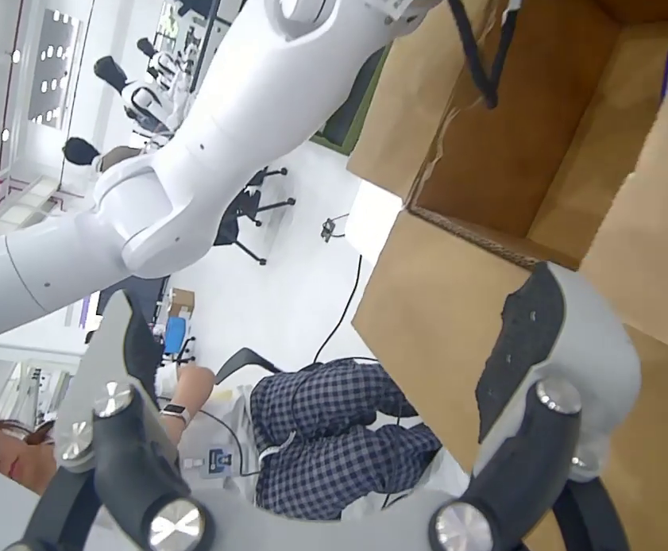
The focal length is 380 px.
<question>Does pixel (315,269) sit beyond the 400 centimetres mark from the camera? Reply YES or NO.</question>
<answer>NO</answer>
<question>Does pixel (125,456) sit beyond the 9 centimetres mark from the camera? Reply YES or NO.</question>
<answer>NO</answer>
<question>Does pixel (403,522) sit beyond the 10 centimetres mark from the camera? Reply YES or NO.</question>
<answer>NO</answer>
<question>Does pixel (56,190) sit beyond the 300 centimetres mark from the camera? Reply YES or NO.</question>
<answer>YES</answer>
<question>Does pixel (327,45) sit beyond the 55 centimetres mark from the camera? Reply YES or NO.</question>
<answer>NO</answer>
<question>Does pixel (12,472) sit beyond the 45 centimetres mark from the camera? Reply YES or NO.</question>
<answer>YES</answer>
